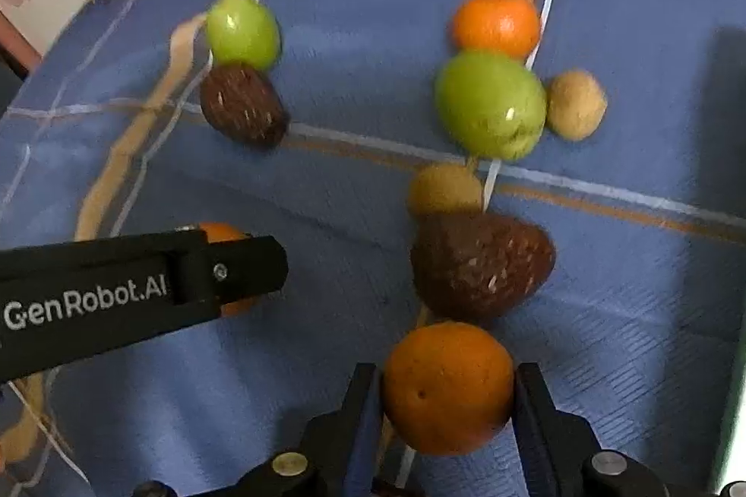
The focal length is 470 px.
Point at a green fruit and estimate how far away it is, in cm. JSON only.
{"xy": [488, 99], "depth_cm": 15.1}
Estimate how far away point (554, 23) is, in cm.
19.6
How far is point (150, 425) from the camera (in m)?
0.162
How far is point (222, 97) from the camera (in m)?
0.196
